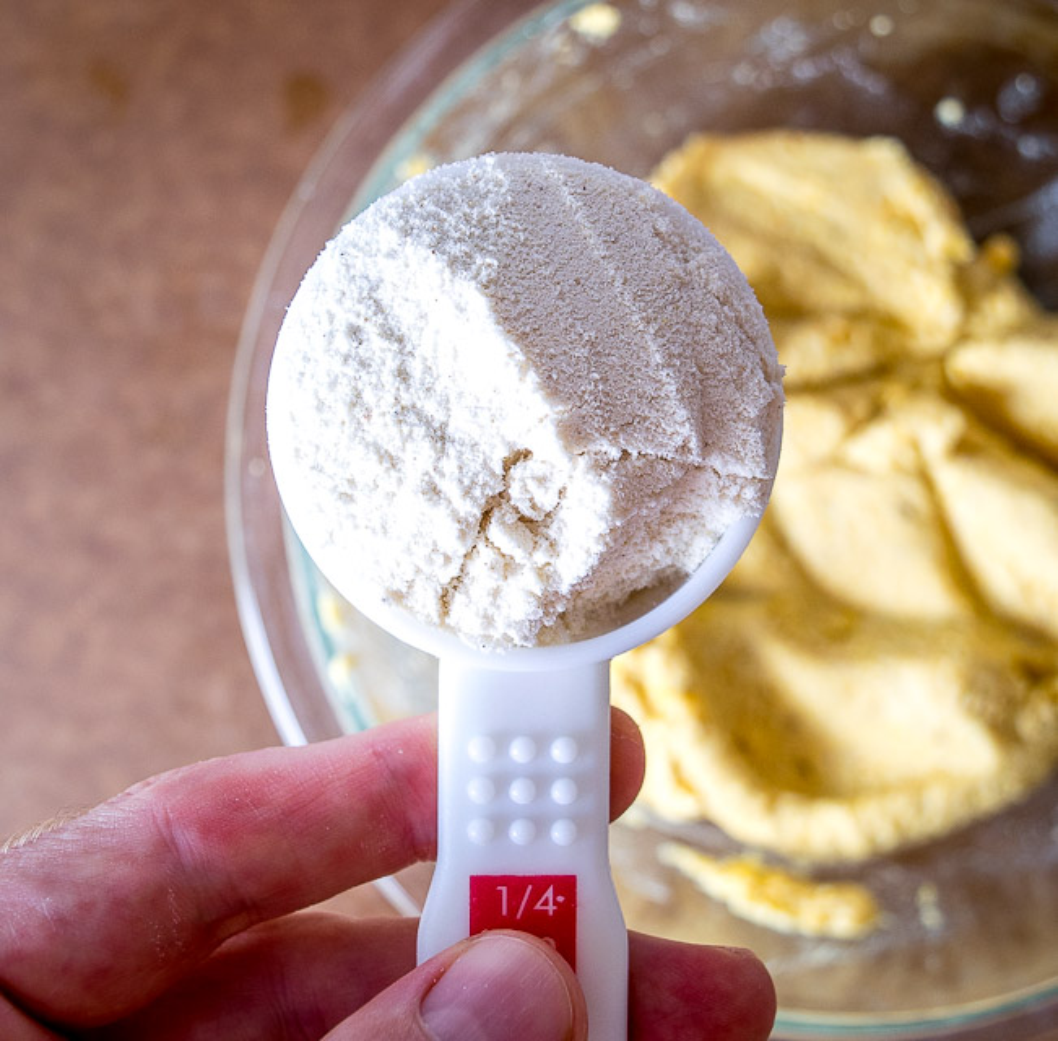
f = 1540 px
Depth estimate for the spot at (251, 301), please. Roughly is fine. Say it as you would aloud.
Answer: two hundred seventy-nine millimetres
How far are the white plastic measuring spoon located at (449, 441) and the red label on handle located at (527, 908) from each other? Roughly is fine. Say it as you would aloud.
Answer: sixty millimetres
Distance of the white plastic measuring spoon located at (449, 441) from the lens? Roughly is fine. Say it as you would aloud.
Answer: one hundred seventy-seven millimetres
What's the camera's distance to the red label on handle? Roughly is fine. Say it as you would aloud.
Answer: one hundred ninety-two millimetres
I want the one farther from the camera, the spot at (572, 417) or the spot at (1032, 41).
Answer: the spot at (1032, 41)
